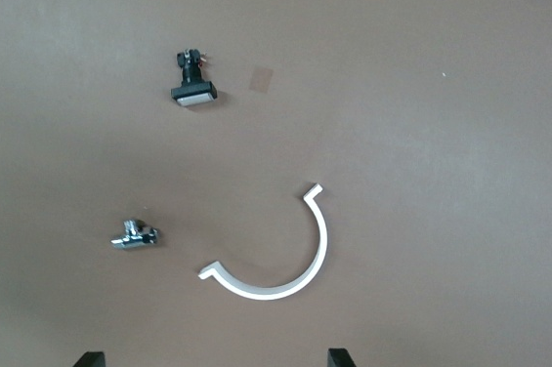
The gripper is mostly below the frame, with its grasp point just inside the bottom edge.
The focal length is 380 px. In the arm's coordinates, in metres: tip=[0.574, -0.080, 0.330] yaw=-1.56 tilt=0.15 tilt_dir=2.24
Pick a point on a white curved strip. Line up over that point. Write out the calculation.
White curved strip: pixel (216, 270)
Going straight down, the gripper lands at: (265, 217)
Gap right in the image ~ -0.064 m
Gap up in the image ~ -0.067 m
Image right, in the arm's axes = (cos(yaw), sin(yaw)) = (cos(-1.56), sin(-1.56)) = (0.011, -1.000)
Image up, in the arm's axes = (-sin(yaw), cos(yaw)) = (1.000, 0.011)
Move = gap right * image right + gap up * image up = -0.064 * (0.011, -1.000) + (-0.067) * (1.000, 0.011) = (-0.068, 0.063) m
New position = tip + move = (0.574, -0.080) + (-0.068, 0.063) = (0.506, -0.017) m
Length of the move = sqrt((-0.068)**2 + 0.063**2) = 0.093 m
Already lined up (within 0.02 m)? 0.093 >= 0.02, so no
